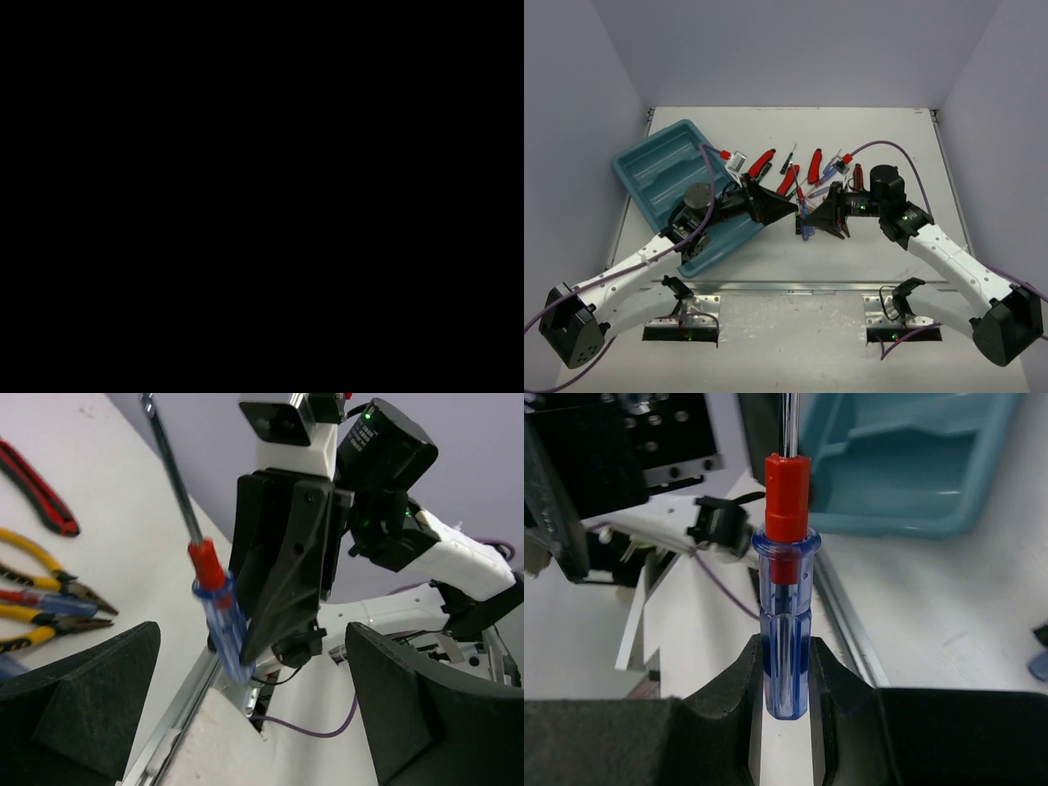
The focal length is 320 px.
Give the depth of the spot at (x=725, y=524) relative to the camera. -> 45.2 cm
Tell me if the handle at (x=786, y=640) is nearer to the camera than 7 cm. (yes/no) -> No
i need the depth for the spot at (x=549, y=589) -> 204.8 cm
From this vantage point, how far off is the spot at (x=571, y=603)? -> 210.0 cm
Estimate how far the handle at (x=786, y=640) lies from the spot at (x=1000, y=615) in the physical scene. -> 26.9 cm
How far off is the spot at (x=1000, y=615) from whoever took this picture? -> 30.3 cm
depth from camera for the spot at (x=832, y=495) -> 50.6 cm
